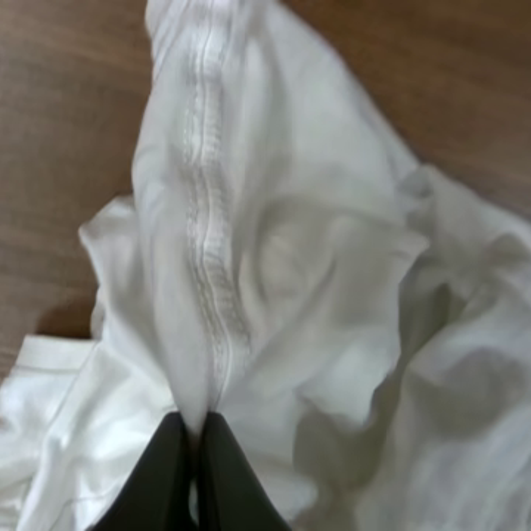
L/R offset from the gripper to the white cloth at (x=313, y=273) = Right 4.7 cm.
